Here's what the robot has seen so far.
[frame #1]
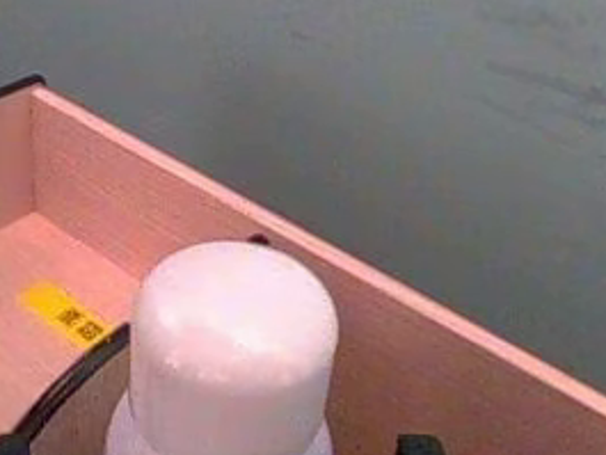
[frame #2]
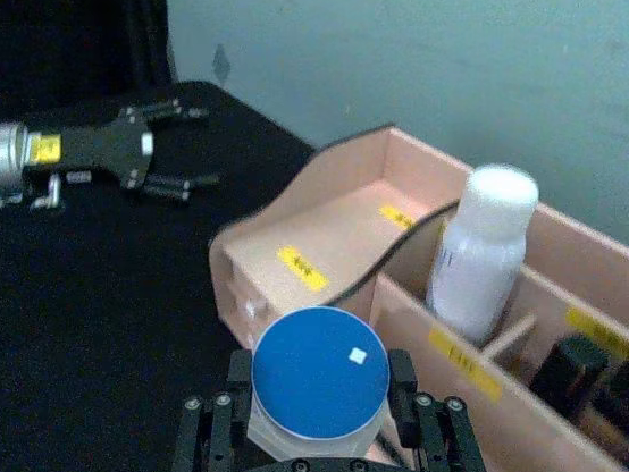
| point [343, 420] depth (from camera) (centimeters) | 14.7 |
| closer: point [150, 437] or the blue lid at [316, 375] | blue lid at [316, 375] |
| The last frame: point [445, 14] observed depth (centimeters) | 41.4 |
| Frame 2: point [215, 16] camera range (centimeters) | 74.6 |
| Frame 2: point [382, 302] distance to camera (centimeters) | 29.9 |
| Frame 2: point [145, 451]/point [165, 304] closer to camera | point [145, 451] |
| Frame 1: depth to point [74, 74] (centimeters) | 43.9 |
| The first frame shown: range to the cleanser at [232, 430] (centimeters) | 14.9 |
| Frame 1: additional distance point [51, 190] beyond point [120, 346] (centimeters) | 10.2 |
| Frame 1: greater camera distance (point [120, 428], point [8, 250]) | point [8, 250] |
